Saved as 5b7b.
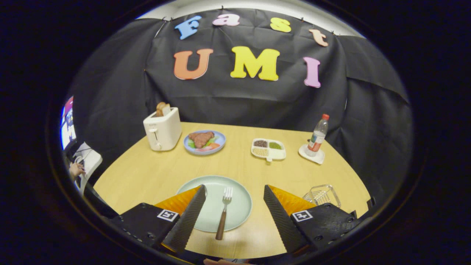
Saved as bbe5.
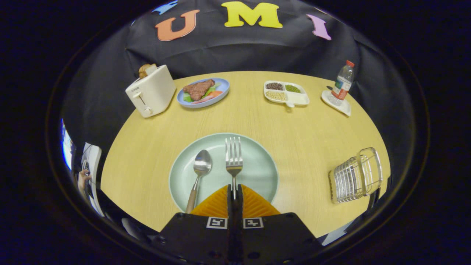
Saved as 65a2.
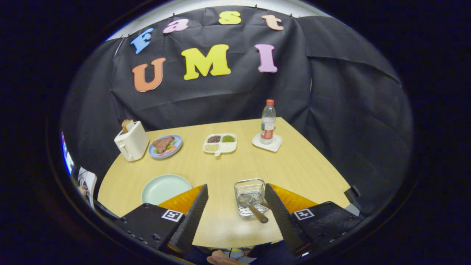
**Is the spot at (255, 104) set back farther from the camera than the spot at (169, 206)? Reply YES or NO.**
YES

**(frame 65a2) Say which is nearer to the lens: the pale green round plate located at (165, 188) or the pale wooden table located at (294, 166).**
The pale green round plate

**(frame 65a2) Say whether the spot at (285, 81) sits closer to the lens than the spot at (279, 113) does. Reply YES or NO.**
YES

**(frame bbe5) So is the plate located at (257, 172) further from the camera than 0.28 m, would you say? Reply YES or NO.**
NO

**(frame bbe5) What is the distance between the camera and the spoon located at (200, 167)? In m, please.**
About 0.225 m

